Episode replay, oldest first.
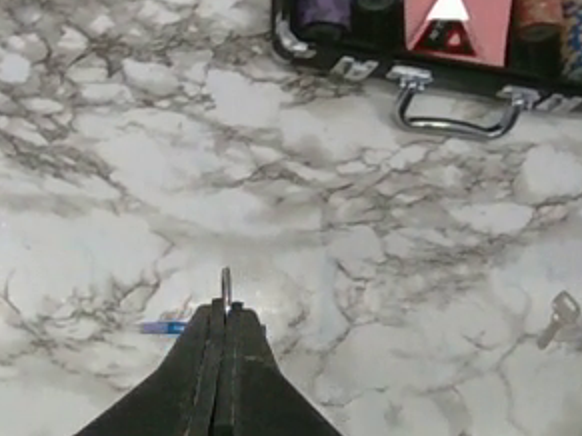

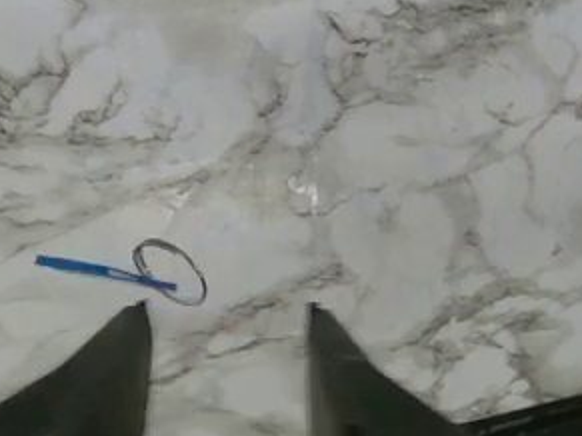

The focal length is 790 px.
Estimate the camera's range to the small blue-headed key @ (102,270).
The z-distance from the camera to the small blue-headed key @ (102,270) is 0.367 meters.

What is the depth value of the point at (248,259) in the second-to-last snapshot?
The depth of the point at (248,259) in the second-to-last snapshot is 0.536 meters.

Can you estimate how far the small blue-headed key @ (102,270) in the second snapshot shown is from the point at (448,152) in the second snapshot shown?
Going straight from the point at (448,152) in the second snapshot shown to the small blue-headed key @ (102,270) in the second snapshot shown covers 0.199 meters.

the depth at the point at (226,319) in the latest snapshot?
Along the camera's viewing axis, the point at (226,319) in the latest snapshot is 0.404 meters out.

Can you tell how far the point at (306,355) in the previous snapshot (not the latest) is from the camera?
Seen from the camera, the point at (306,355) in the previous snapshot (not the latest) lies at a depth of 0.536 meters.

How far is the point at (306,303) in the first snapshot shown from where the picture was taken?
The distance from the camera to the point at (306,303) in the first snapshot shown comes out to 0.545 meters.

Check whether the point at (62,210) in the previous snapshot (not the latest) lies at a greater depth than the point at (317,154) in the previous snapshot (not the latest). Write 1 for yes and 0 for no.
0

